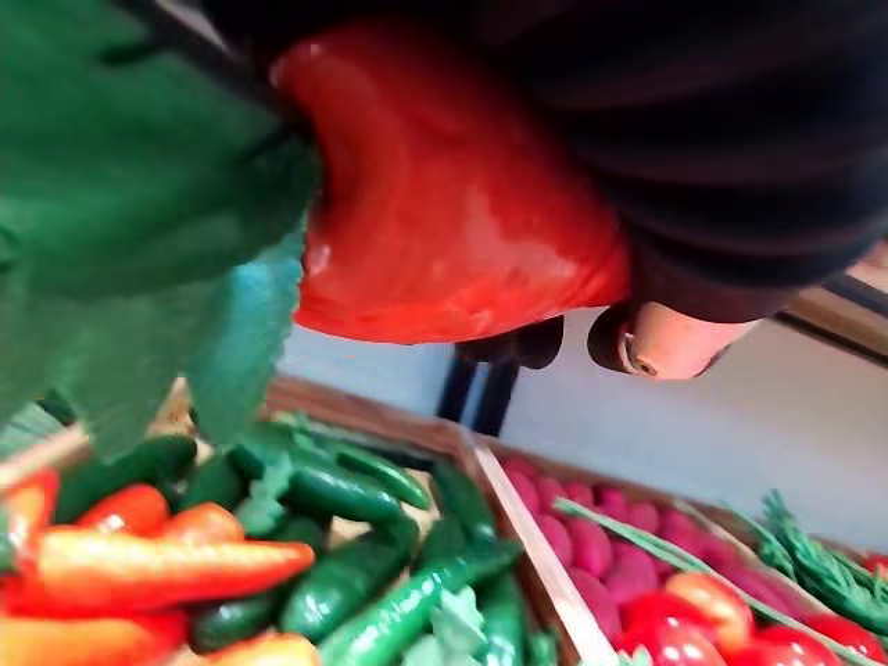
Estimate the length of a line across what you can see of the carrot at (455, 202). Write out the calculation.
Actual size ≈ 5.6 cm
Endpoints: (444, 51), (466, 340)
Apparent size = √((466 - 444)² + (340 - 51)²) = 290 px
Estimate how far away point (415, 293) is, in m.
0.083
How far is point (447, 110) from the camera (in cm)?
6.4
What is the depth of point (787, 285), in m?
0.070
